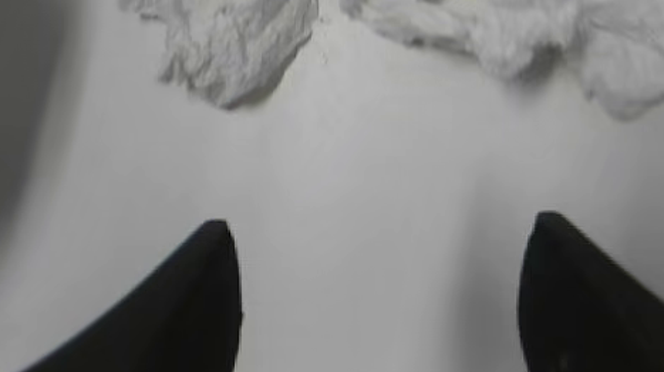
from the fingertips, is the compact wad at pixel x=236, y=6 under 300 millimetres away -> yes
